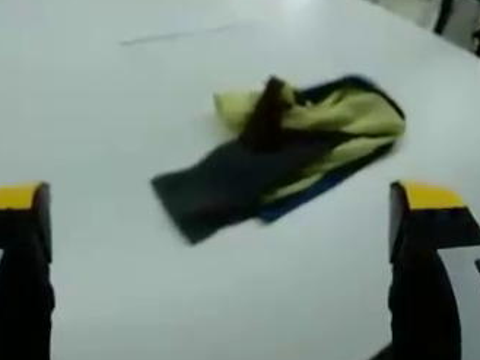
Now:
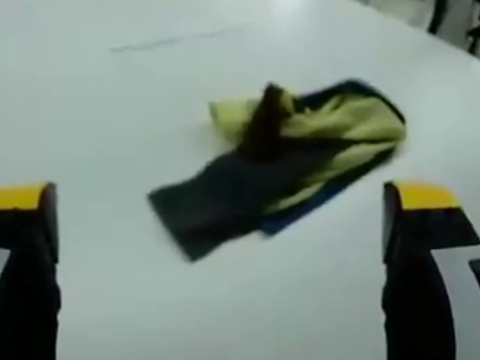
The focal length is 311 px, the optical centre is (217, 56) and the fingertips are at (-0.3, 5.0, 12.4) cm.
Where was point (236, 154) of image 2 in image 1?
[238, 143]
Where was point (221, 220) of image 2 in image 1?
[220, 207]
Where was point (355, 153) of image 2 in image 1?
[354, 147]
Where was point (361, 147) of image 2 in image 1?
[360, 141]
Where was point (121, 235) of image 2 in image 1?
[124, 220]
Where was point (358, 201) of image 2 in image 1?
[355, 194]
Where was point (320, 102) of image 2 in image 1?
[321, 96]
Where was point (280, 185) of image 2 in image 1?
[280, 175]
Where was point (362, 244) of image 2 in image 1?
[357, 234]
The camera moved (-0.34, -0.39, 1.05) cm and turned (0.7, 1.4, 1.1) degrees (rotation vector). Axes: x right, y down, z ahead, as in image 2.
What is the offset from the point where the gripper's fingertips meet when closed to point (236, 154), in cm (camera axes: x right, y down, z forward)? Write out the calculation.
Same point in image 1: (238, 143)
Lens distortion: small
Corrected for the turn = (238, 143) rotated by (-0.7, -1.4, -1.1) degrees = (232, 147)
Shift in y = 147 - 154 = -7 px, too small to triangulate
Estimated depth ≈ 30.4 cm
Right of the camera ≈ 1.9 cm
Down from the camera ≈ 9.9 cm
From the fingertips = (right, down, depth) - fingertips = (1.9, 9.9, 30.4) - (-0.3, 5.0, 12.4) = (2.2, 4.9, 18.0) cm
Between the fingers? no
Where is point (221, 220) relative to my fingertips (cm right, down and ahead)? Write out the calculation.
Same point in image 1: (220, 207)
Lens distortion: too large to triangulate
Estimated depth ≈ 24.1 cm
Right of the camera ≈ 0.3 cm
Down from the camera ≈ 14.1 cm
From the fingertips = (right, down, depth) - fingertips = (0.3, 14.1, 24.1) - (-0.3, 5.0, 12.4) = (0.6, 9.1, 11.7) cm
Between the fingers? no
